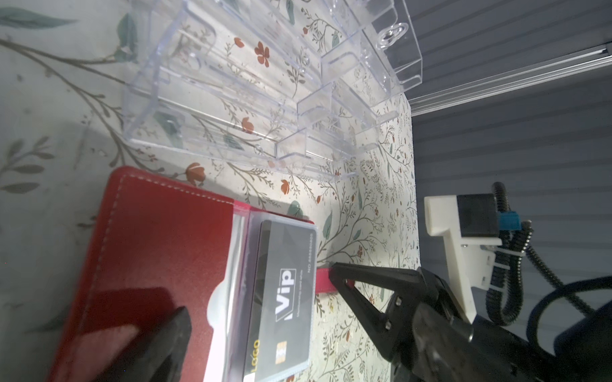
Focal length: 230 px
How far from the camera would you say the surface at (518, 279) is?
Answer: 175 mm
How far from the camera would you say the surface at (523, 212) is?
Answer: 562 mm
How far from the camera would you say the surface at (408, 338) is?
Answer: 175 mm
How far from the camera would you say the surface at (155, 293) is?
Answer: 87 mm
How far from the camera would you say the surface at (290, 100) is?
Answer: 203 mm
